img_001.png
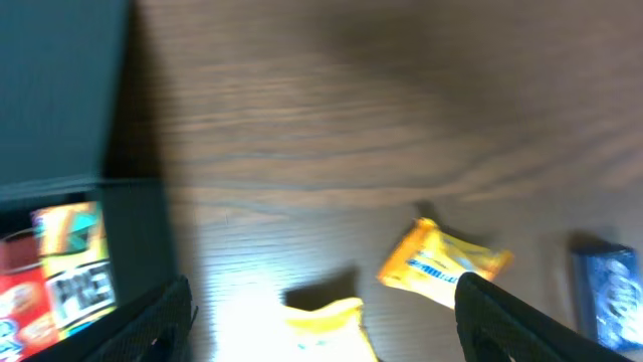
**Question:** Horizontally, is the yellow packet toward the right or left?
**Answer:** right

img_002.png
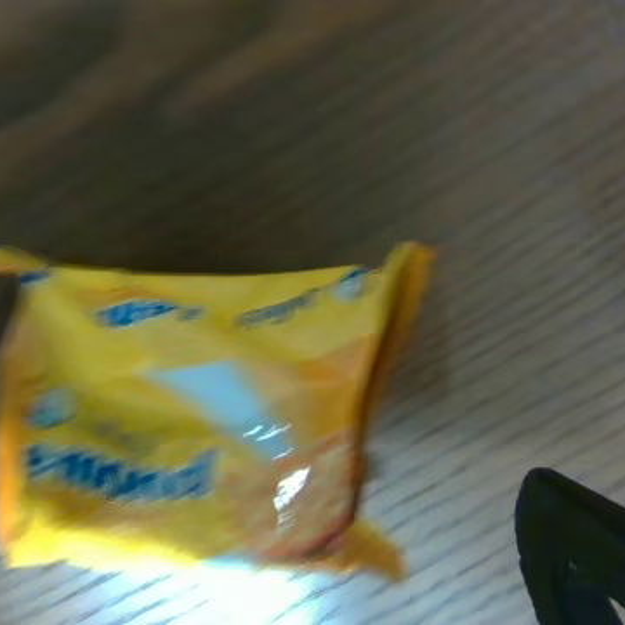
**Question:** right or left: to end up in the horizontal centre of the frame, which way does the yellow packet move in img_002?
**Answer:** right

